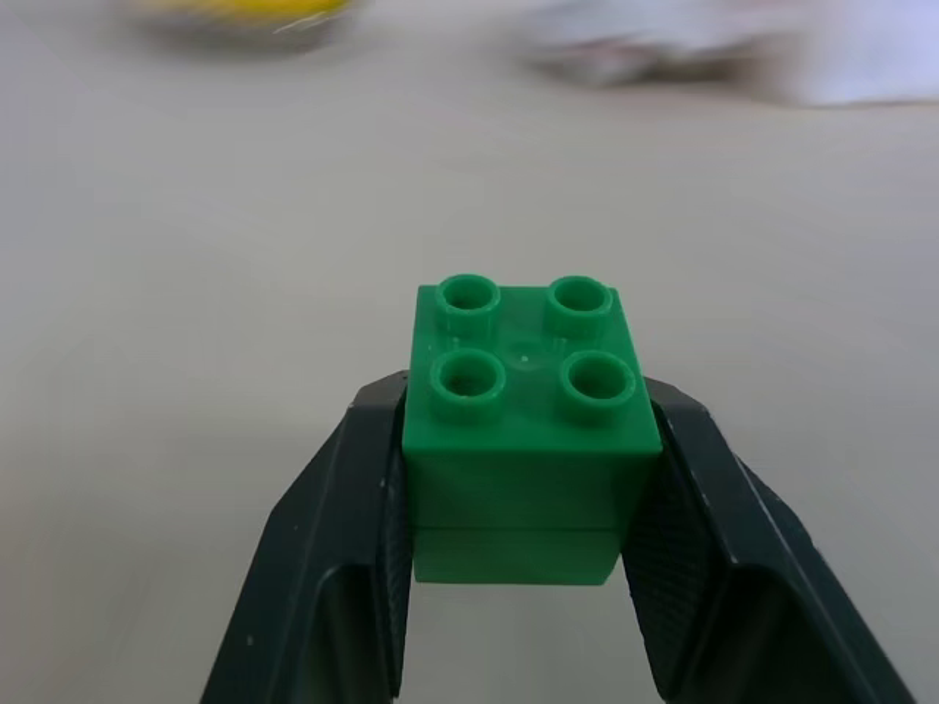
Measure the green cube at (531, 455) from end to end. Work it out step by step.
True span ~ 4.6 cm
Edges: (530, 584), (534, 286)
Apparent span = sqrt((534 - 530)**2 + (584 - 286)**2) = 298 px
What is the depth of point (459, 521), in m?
0.079
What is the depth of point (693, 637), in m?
0.063
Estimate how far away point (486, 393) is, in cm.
6.9
